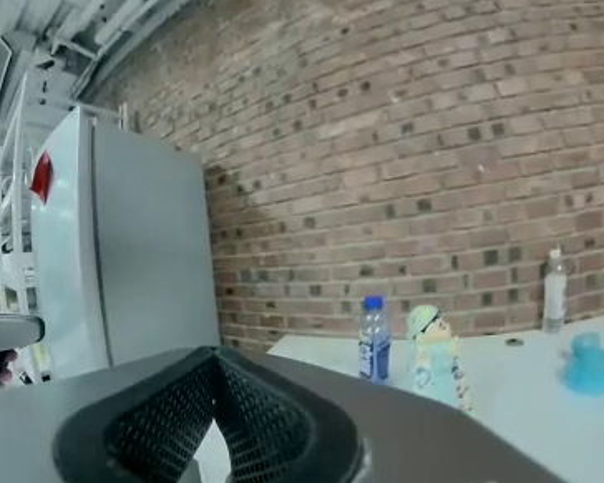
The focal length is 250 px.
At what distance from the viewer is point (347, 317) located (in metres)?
0.861

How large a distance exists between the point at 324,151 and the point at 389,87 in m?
0.302

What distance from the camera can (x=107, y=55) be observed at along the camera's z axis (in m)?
1.172

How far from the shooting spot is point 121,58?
1207 mm

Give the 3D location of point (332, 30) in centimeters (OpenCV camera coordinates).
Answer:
(16.8, -76.3, 79.1)

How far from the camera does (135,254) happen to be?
23.68 inches

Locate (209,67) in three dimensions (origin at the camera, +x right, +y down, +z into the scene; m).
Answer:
(-0.380, -0.829, 0.971)

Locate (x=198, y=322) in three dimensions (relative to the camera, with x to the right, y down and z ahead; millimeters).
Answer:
(-360, 304, 837)

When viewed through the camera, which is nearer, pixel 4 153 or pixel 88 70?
pixel 4 153

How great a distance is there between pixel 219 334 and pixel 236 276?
28.7cm

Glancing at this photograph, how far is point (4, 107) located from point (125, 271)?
2.481 metres

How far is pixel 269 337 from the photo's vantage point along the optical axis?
3.143 feet

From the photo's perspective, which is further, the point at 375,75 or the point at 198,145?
the point at 198,145

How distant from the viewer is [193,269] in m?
0.835

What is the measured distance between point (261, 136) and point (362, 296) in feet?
2.211

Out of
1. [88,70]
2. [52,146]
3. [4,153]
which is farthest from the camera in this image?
[88,70]

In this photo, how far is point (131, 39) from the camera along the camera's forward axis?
1131 mm

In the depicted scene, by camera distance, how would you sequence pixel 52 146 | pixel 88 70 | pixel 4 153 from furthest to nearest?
pixel 88 70
pixel 4 153
pixel 52 146

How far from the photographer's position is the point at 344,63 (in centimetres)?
79.6

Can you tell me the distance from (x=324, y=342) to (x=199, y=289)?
475 mm

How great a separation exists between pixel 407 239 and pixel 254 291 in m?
0.565

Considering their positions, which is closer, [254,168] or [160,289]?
[160,289]

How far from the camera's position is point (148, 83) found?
1114 mm
